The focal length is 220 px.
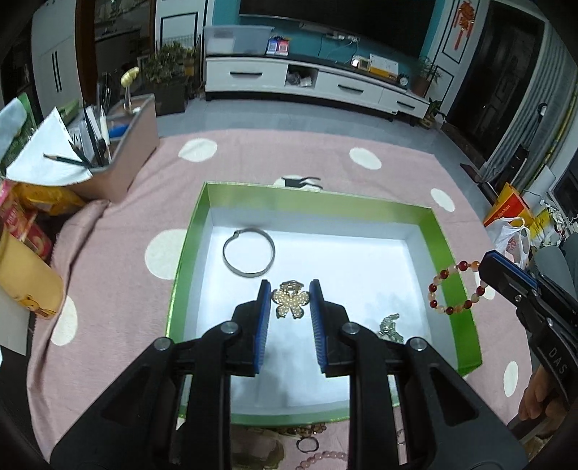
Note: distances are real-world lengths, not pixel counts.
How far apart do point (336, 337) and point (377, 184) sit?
0.353 metres

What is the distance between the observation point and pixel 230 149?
14.32 inches

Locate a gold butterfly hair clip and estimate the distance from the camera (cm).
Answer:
(290, 303), 11.9 cm

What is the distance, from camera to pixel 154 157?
329mm

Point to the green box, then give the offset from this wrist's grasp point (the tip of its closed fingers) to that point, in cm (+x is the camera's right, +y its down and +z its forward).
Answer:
(179, 274), offset (-8.1, -0.1, 1.8)

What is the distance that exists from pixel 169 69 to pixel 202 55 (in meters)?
0.275

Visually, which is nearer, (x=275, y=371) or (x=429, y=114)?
(x=275, y=371)

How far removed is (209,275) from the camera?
0.732 ft

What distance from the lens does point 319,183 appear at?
34.8 centimetres

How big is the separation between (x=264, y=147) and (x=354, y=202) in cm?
22.0

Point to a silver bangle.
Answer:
(248, 257)

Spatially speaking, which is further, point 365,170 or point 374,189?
point 365,170

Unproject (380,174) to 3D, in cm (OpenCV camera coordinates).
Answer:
(17.8, -10.6, 39.7)

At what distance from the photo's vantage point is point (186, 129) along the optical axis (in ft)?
3.840

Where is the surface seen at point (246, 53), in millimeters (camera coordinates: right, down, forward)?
(-304, -1265, 1209)

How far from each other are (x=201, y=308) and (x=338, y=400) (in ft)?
0.539

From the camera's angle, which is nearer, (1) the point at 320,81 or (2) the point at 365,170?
(2) the point at 365,170

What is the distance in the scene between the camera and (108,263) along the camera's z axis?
20.5 cm

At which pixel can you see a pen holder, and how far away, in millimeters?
[119,158], 235 millimeters

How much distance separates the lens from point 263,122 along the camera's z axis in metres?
1.332

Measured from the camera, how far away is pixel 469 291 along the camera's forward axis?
263mm
